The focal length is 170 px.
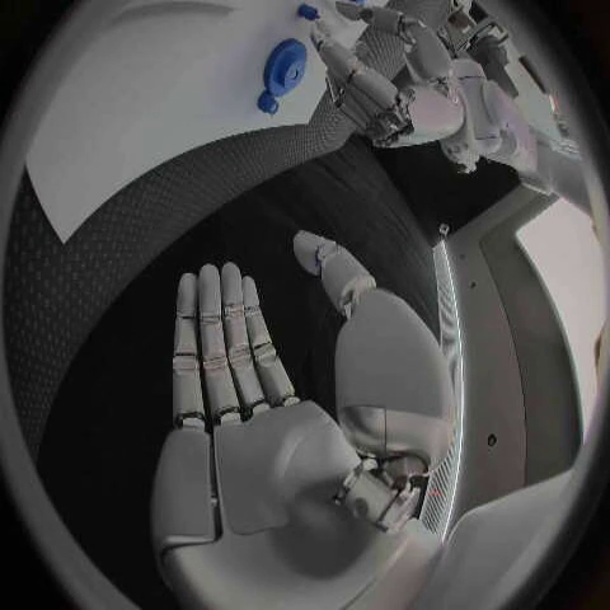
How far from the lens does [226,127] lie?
146 mm

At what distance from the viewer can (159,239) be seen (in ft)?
0.573

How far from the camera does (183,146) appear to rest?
118mm

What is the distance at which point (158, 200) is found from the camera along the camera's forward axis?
137mm

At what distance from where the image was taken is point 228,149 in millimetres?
180

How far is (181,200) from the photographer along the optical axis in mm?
170

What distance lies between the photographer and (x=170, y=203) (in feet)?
0.520
